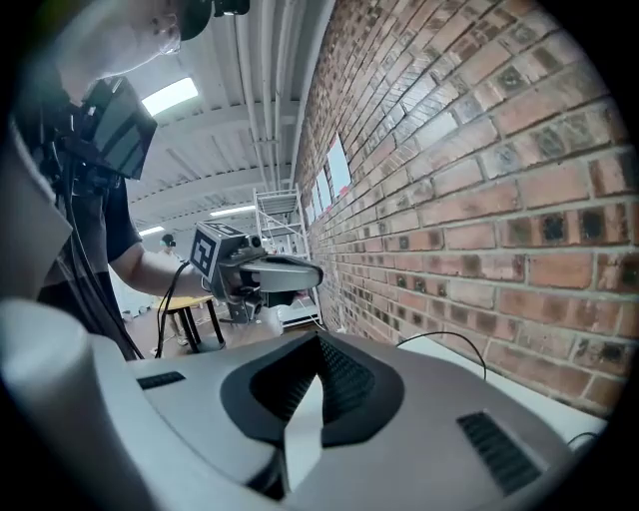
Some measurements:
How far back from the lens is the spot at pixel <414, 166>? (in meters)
Roughly 0.316 m.
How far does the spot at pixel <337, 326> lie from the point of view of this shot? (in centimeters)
Roughly 126.8 cm.
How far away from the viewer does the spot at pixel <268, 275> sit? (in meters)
Roughly 0.170 m.
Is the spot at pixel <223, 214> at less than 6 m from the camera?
Yes.
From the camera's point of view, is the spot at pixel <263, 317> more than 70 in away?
Yes.
